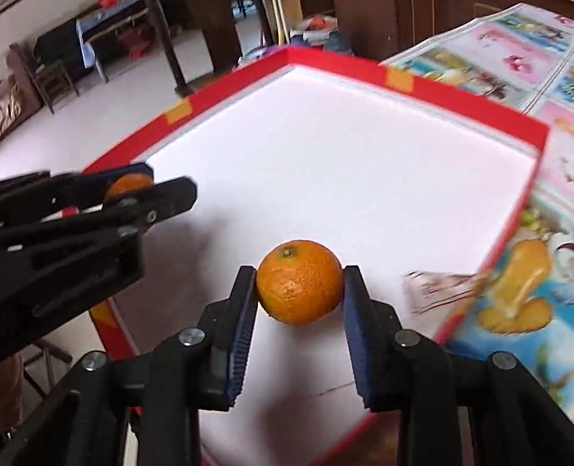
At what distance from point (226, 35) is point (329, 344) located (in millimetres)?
1091

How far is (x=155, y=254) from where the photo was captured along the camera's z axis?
0.188 metres

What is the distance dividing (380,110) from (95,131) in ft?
8.076

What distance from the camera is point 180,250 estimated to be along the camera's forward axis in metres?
0.185

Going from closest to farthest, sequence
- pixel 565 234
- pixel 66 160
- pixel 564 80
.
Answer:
1. pixel 565 234
2. pixel 564 80
3. pixel 66 160

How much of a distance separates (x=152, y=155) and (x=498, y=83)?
33.9 centimetres

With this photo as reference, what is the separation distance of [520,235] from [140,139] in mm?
289

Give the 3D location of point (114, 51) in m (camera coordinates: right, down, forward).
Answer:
(-2.087, -2.079, 3.080)

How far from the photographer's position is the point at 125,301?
17.0 cm

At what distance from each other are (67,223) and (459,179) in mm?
201

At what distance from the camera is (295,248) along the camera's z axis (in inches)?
4.53

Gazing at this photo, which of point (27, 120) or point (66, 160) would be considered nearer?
point (66, 160)

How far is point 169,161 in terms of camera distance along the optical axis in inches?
9.73

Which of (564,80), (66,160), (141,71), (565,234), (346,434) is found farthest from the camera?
(141,71)

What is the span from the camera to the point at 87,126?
2.197 metres

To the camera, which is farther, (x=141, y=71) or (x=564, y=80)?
(x=141, y=71)

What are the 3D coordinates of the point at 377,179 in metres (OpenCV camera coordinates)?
(0.054, -0.031, 0.189)

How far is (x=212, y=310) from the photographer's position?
96 mm

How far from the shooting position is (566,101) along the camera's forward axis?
8.77 inches

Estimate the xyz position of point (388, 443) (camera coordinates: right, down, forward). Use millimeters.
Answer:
(40, 89, 111)

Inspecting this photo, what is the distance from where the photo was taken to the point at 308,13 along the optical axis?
1.742 m

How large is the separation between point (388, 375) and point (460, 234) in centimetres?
10.9

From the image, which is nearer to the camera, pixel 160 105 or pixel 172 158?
pixel 172 158
